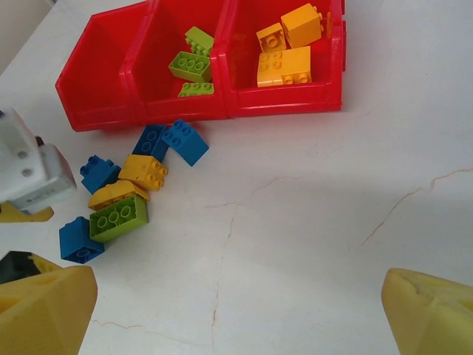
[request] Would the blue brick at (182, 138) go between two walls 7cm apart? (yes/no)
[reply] Yes.
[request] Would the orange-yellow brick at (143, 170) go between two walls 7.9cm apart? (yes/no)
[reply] Yes.
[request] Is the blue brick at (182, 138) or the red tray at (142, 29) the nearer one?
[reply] The blue brick.
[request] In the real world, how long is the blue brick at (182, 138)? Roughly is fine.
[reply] 5cm.
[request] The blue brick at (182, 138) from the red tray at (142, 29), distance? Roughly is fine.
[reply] 17cm.
